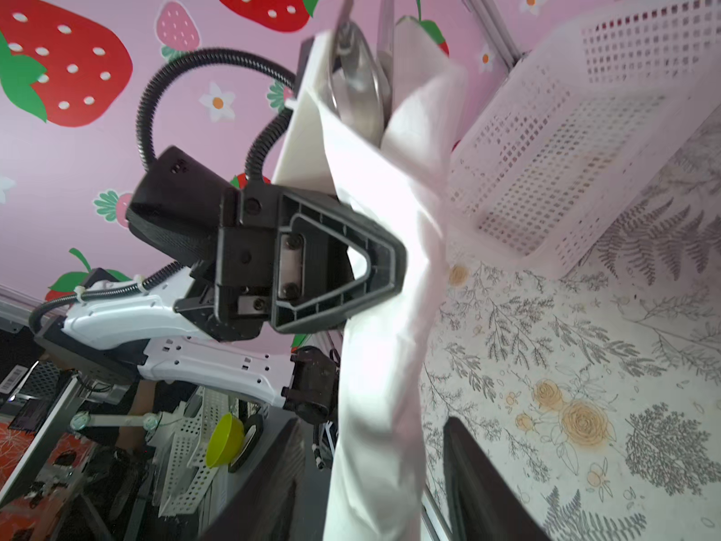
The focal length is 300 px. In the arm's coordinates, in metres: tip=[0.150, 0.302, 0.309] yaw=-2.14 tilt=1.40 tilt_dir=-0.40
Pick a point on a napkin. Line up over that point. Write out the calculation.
Napkin: at (380, 370)
Spot straight below the gripper: (382, 442)
Gap right in the picture ≈ 0.011 m
Gap up in the picture ≈ 0.015 m
Picture right, in the arm's axes = (cos(yaw), sin(yaw)) = (cos(-2.14), sin(-2.14)) = (-0.539, -0.842)
Picture up, in the arm's axes = (-sin(yaw), cos(yaw)) = (0.842, -0.539)
Move = gap right · picture right + gap up · picture up = 0.011 · (-0.539, -0.842) + 0.015 · (0.842, -0.539) = (0.007, -0.017) m
Goal = tip + move = (0.150, 0.302) + (0.007, -0.017) = (0.157, 0.285) m
Length of the move = √(0.007² + (-0.017)²) = 0.018 m
Lined up to begin with (within 0.02 m)? 0.018 < 0.02, so yes
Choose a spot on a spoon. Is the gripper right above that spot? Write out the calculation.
Spoon: at (357, 89)
Spot straight below the gripper: (382, 442)
Gap right in the picture ≈ 0.046 m (measured parallel to the ground, though from here the point appears left of the landing spot)
Gap up in the picture ≈ 0.091 m
Picture right, in the arm's axes = (cos(yaw), sin(yaw)) = (cos(-2.14), sin(-2.14)) = (-0.539, -0.842)
Picture up, in the arm's axes = (-sin(yaw), cos(yaw)) = (0.842, -0.539)
Move = gap right · picture right + gap up · picture up = 0.046 · (-0.539, -0.842) + 0.091 · (0.842, -0.539) = (0.052, -0.088) m
Goal = tip + move = (0.150, 0.302) + (0.052, -0.088) = (0.202, 0.214) m
Length of the move = √(0.052² + (-0.088)²) = 0.102 m
Lined up (within 0.02 m)? 0.102 ≥ 0.02, so no
